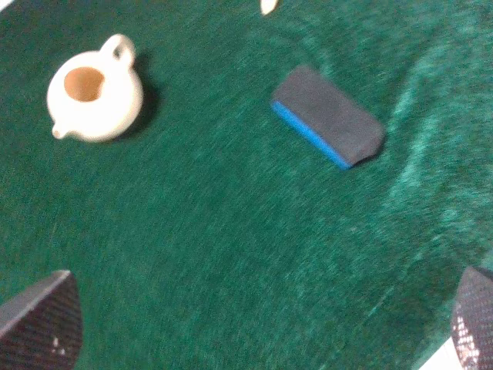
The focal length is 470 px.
(1) Find the true width of the cream teapot. [mm] Tell me briefly.
Solution: Something like 93 mm.
(2) Depth to the cream teapot, please. [mm] Tell me briefly.
Solution: It's about 498 mm away.
